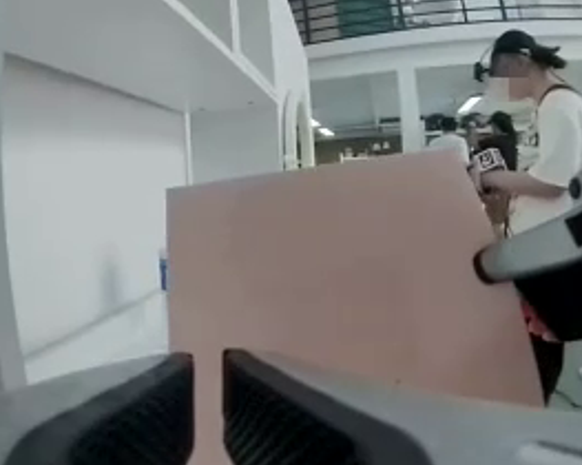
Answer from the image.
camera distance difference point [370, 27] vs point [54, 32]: 3675 mm.
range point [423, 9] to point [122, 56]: 4735 mm.
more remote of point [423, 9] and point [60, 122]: Point [423, 9].
